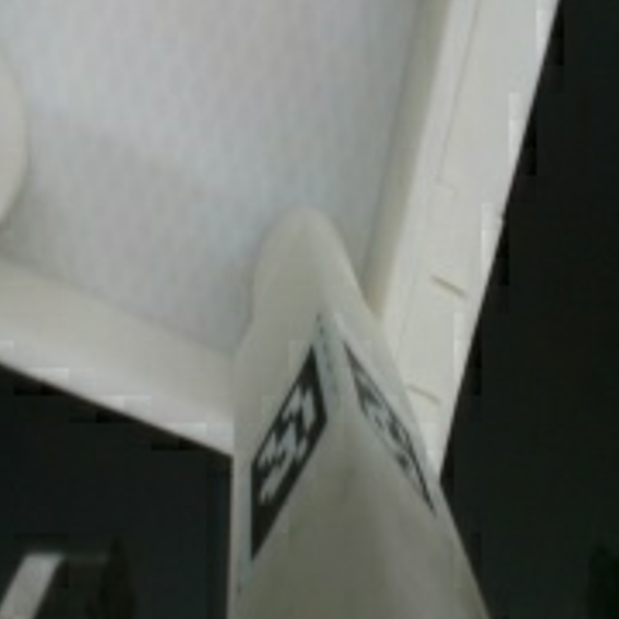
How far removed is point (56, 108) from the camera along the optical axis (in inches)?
6.36

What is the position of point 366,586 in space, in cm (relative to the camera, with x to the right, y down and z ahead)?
(0.7, 1.9, 6.5)

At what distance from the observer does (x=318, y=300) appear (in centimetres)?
11.8

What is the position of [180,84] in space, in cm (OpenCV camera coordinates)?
(-3.9, -3.8, 16.4)

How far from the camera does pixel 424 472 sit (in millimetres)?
103

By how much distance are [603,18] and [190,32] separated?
13.2cm

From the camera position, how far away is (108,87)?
0.162m

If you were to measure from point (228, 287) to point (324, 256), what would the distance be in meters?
0.049

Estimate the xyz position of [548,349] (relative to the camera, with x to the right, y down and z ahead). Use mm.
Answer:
(88, 8, 198)

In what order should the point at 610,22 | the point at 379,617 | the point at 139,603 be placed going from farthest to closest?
the point at 139,603 → the point at 610,22 → the point at 379,617

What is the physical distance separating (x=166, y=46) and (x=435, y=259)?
8.6cm

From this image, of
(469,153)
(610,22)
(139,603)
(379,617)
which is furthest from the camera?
(139,603)

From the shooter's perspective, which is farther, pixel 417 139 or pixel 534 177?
pixel 534 177

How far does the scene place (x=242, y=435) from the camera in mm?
125

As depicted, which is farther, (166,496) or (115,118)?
(166,496)

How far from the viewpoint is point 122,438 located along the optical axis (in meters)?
0.187

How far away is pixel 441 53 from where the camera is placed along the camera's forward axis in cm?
14.4

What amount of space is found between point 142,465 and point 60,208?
5.6 cm

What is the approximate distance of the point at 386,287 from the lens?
15.8 cm

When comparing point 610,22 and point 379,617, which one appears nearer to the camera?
point 379,617

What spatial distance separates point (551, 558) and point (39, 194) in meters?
0.200

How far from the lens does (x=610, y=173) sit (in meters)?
0.187

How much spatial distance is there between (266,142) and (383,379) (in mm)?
71
